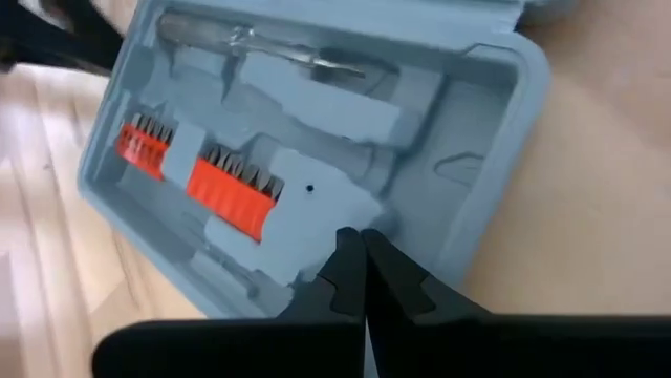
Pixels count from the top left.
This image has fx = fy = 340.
> What depth would a depth sensor at the camera report for point [263, 242]? Answer in a sentence.
The distance between the camera and point [263, 242] comes out to 4.8 inches.
> point [504, 156] further from lens than point [392, 89]
No.
> Depth of point [645, 19] from the viewer? Answer in a sentence.
Judging by eye, point [645, 19] is 3.6 inches from the camera.
> Please report the distance between the lens and point [327, 28]. Answer in a sentence.
The distance between the lens and point [327, 28] is 4.7 inches.
> 9 inches — is point [301, 280] closer than that to the camera?
Yes.
